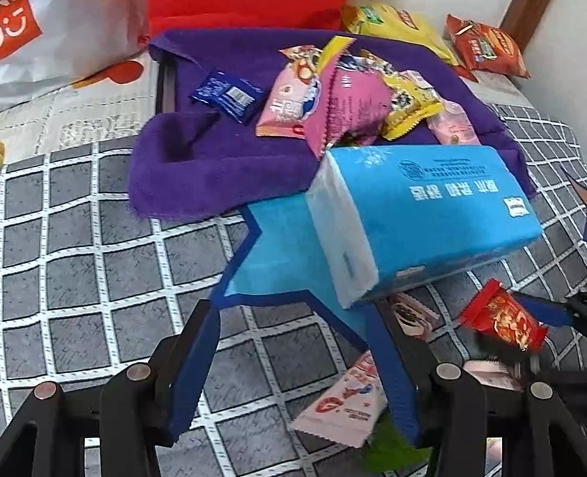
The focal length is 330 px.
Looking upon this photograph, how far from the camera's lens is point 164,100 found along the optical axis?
0.249m

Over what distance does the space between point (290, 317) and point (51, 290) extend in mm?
153

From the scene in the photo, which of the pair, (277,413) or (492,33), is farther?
(492,33)

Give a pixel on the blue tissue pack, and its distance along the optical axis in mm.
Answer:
(423,215), 177 mm

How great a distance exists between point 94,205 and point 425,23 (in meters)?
0.515

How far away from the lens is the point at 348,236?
0.184 metres

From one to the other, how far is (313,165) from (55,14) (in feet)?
0.903

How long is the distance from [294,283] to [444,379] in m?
0.139

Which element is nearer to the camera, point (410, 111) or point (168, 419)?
point (168, 419)

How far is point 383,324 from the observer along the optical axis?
100mm

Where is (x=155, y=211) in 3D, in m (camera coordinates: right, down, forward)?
(-0.090, -0.017, 0.203)

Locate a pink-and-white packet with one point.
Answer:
(348, 404)

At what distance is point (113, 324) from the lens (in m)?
0.171

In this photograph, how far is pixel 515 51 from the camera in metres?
0.466

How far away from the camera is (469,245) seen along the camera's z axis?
0.176 meters

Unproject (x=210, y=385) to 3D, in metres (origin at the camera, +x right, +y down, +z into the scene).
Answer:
(-0.045, 0.080, 0.165)

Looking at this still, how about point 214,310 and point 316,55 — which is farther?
point 316,55

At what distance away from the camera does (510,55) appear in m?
0.461

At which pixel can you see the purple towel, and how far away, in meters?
(191,172), 0.191 meters

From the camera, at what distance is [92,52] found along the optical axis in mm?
259

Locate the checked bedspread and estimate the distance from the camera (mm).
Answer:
(28, 253), 175 mm
